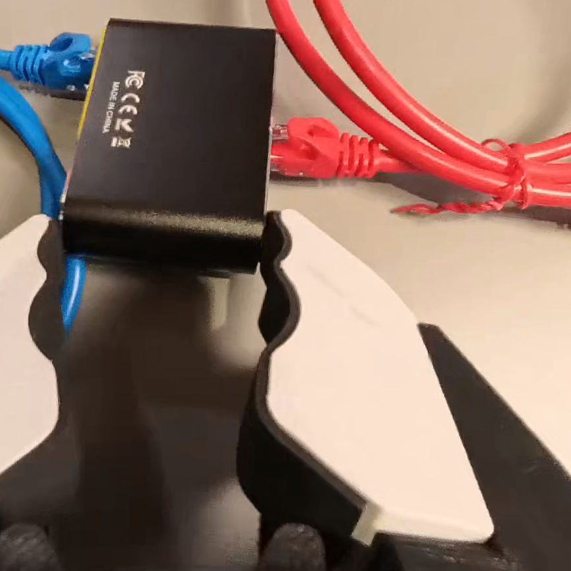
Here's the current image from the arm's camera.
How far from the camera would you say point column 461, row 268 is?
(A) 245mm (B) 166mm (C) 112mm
B
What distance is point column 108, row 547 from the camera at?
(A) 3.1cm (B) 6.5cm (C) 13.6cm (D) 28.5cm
C
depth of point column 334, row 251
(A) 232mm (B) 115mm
B
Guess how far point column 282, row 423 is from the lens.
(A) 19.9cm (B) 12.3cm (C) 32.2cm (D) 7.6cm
D
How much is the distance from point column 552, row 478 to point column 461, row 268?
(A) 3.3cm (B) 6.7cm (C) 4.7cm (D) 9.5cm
D
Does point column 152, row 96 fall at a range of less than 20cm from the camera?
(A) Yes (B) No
A
